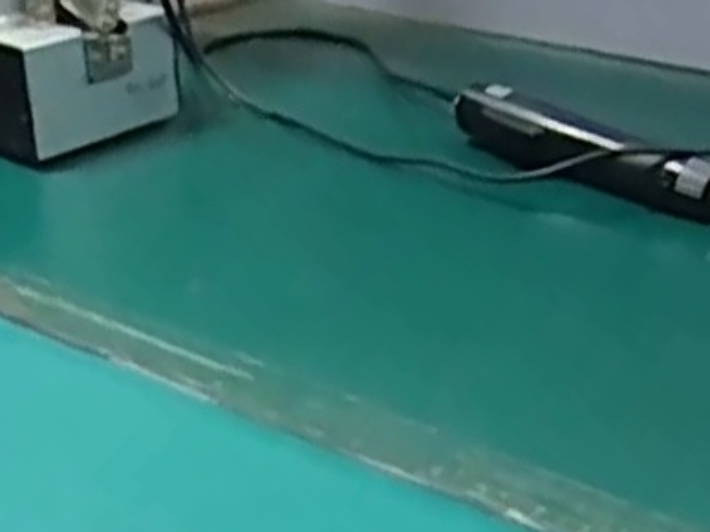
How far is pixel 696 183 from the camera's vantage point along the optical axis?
688mm

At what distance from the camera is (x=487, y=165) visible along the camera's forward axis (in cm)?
77.5

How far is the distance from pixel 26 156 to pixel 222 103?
169 mm

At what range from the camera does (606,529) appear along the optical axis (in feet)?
1.42

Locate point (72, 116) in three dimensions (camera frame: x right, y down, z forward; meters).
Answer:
(-0.184, -0.098, 0.777)

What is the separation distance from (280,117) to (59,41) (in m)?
0.17

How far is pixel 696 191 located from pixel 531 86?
30.6 centimetres

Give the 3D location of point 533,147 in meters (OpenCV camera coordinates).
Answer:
(0.117, -0.078, 0.761)

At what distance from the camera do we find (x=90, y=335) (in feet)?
1.88

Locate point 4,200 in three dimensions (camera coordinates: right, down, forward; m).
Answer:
(-0.229, -0.043, 0.785)

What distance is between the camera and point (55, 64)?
0.76m

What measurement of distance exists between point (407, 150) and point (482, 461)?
0.36m

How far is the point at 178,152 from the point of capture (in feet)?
2.78

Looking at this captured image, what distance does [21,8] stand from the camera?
2.573 feet

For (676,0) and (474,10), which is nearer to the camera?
(676,0)

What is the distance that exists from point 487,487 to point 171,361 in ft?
0.56

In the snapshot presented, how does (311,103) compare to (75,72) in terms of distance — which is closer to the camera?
(75,72)

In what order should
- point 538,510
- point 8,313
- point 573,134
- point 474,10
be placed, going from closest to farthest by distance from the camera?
1. point 538,510
2. point 8,313
3. point 573,134
4. point 474,10

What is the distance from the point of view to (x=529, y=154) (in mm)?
764

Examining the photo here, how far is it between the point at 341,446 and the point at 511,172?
12.65 inches

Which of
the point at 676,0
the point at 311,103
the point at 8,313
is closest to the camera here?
the point at 8,313

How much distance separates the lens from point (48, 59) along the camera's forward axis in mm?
753

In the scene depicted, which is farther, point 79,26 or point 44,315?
point 79,26
